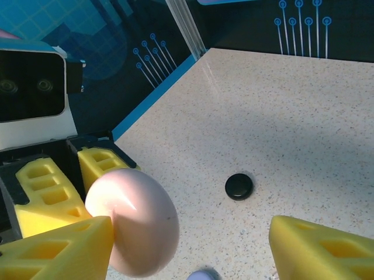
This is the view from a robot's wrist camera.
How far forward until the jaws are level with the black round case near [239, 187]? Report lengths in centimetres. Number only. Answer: 24.8
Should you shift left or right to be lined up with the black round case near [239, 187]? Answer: right
